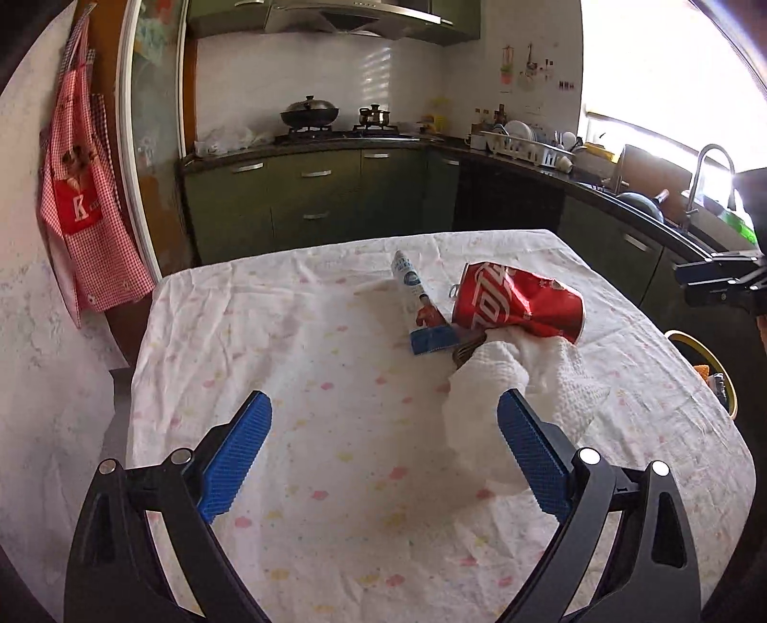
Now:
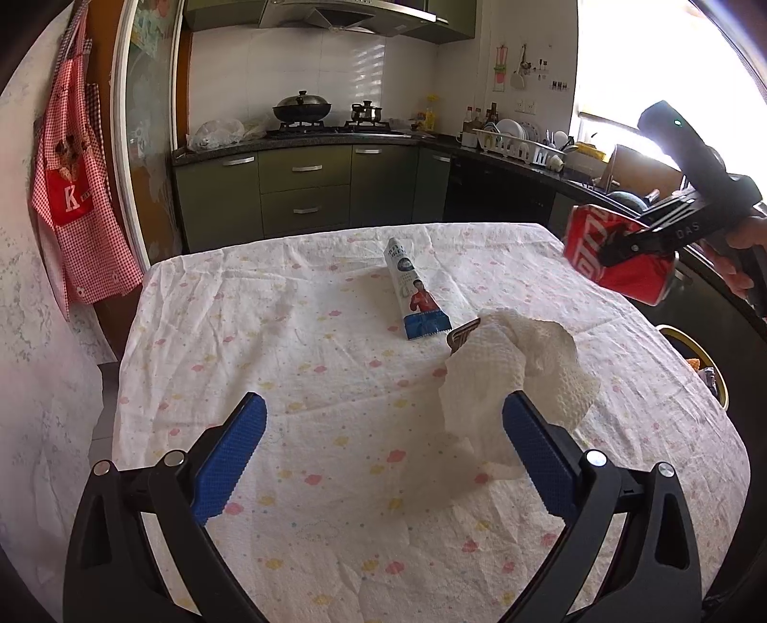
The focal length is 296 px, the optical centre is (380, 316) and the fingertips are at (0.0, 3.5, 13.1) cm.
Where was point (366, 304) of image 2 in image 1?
[373, 319]
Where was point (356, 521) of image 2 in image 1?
[359, 535]
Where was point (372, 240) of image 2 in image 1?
[379, 252]
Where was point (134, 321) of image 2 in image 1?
[144, 336]
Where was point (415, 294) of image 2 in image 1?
[421, 309]
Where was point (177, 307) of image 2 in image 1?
[187, 324]
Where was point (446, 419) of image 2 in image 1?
[449, 436]
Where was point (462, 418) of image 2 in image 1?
[465, 435]
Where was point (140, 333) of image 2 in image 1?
[151, 349]
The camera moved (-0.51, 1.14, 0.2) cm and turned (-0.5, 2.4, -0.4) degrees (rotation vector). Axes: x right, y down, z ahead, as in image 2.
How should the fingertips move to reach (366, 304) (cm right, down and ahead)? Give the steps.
Same point in image 1: (373, 319)
Lens distortion: small
Corrected for the turn = (373, 319) rotated by (0.5, -2.4, 0.4) degrees = (361, 316)
Parallax in y = 316 − 304 = 12 px
Pixels from centre = 316 − 316 = 0 px
Depth = (focal length × move down − pixels from centre × move ahead) / parallax = (296 × 1.14 − 0 × 0.2) / 12 = (337.44 − 0) / 12 = 337.44 / 12 = 28.1 cm
Right of the camera = (x − centre x) × depth / focal length = (366 − 380) × 28.1 / 296 = -1.3 cm
Down from the camera = (y − centre y) × depth / focal length = (304 − 316) × 28.1 / 296 = -1.1 cm
From the fingertips = (right, down, depth) − fingertips = (-1.3, -1.1, 28.1) − (0.0, 3.5, 13.1) = (-1.3, -4.6, 15.0) cm
Between the fingers? no
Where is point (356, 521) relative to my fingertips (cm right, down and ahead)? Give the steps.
Same point in image 1: (359, 535)
Lens distortion: large, but it has little effect on this depth
Corrected for the turn = (359, 535) rotated by (0.5, -2.4, 0.4) degrees = (345, 532)
Parallax in x = 345 − 356 = -11 px
Pixels from centre = 345 − 380 = -35 px
Depth = (focal length × move right − pixels from centre × move ahead) / parallax = (296 × (-0.51) − (-35) × 0.2) / (-11) = (-150.96 − (-7)) / (-11) = -143.96 / (-11) = 13.1 cm
Right of the camera ≈ -1.3 cm
Down from the camera ≈ 11.1 cm
From the fingertips = (right, down, depth) − fingertips = (-1.3, 11.1, 13.1) − (0.0, 3.5, 13.1) = (-1.3, 7.6, 0.0) cm
Between the fingers? no
